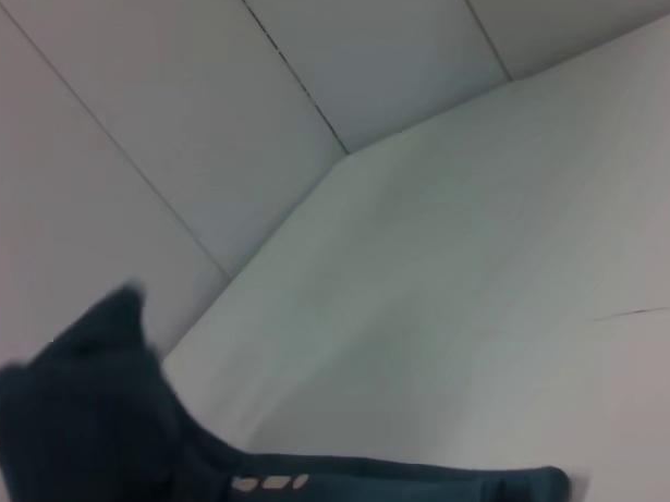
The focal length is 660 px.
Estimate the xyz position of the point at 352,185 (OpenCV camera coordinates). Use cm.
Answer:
(3.0, -11.4, 114.9)

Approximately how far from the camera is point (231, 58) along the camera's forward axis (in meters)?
1.19

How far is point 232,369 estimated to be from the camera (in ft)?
2.64

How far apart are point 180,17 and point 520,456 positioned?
972mm

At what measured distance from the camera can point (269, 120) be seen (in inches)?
48.66

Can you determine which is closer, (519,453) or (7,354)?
(519,453)

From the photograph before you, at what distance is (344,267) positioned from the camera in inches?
33.24

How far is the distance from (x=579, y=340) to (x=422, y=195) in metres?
0.46

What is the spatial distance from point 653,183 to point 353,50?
717 millimetres

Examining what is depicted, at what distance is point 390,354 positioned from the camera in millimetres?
593

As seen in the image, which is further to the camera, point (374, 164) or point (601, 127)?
point (374, 164)

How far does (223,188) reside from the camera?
45.54 inches

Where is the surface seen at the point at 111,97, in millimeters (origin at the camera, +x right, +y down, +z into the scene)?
(-347, -239, 1039)

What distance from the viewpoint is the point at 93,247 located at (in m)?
1.00

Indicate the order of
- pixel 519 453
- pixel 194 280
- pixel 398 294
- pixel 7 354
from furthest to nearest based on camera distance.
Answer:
pixel 194 280 > pixel 7 354 > pixel 398 294 > pixel 519 453

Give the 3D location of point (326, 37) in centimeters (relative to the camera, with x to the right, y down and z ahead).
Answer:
(-1.5, -37.7, 117.6)

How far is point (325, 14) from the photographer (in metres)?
1.15

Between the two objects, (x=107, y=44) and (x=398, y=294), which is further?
(x=107, y=44)

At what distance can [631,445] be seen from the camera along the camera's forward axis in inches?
13.99

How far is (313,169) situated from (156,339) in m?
0.46

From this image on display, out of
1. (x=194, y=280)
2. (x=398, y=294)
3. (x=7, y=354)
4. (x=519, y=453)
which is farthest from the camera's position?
(x=194, y=280)

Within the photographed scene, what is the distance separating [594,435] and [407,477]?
0.416ft

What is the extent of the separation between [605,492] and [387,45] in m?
0.91
